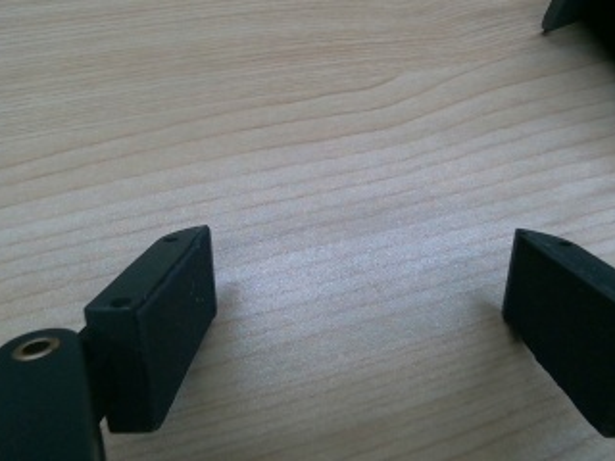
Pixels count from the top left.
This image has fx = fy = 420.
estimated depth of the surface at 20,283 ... 11.1 cm
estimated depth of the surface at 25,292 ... 11.0 cm
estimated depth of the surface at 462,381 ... 9.8 cm
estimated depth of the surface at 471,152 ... 13.0 cm
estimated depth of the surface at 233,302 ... 10.8 cm
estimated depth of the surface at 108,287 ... 6.7 cm
